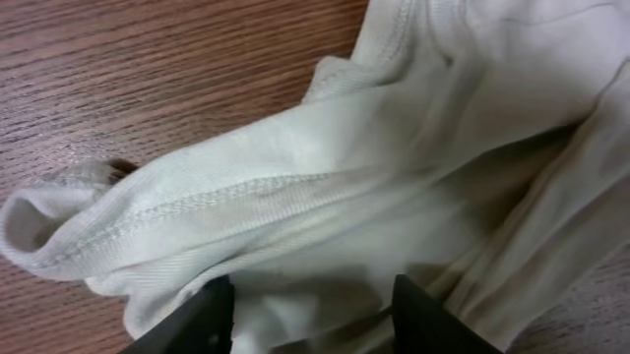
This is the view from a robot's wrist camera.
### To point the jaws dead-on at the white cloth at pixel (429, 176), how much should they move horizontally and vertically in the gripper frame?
1.6 in to the right, 1.0 in up

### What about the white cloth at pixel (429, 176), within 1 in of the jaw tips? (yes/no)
No

